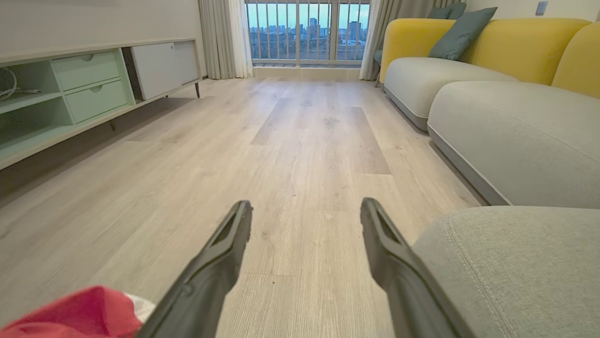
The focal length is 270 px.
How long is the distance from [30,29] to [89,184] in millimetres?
934

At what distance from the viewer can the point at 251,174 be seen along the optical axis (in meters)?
1.27

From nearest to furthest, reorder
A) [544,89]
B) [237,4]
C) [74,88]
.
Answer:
[544,89] → [74,88] → [237,4]

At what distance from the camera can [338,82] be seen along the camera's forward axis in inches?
133.67

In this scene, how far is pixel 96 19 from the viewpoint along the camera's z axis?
1786 millimetres

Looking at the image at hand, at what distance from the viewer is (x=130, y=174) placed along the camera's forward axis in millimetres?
1275

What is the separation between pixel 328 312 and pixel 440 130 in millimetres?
1137

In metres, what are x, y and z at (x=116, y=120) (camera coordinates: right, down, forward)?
(-1.359, -0.358, 2.039)

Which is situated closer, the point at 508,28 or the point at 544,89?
the point at 544,89

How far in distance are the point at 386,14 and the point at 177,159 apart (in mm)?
3115

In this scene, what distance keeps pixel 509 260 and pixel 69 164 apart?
1762 mm

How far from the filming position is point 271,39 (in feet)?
12.31

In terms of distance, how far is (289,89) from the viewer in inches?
119.72

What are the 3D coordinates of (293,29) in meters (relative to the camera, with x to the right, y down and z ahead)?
(-0.089, -1.870, 3.681)

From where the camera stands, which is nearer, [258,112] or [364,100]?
[258,112]

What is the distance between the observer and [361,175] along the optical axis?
1257mm

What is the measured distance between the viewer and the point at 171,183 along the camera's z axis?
3.959 ft

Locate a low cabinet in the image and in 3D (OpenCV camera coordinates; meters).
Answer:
(60,97), at (-1.091, -0.324, 1.237)

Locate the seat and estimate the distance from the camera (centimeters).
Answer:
(548, 274), 27.8 centimeters

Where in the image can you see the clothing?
(60, 318)
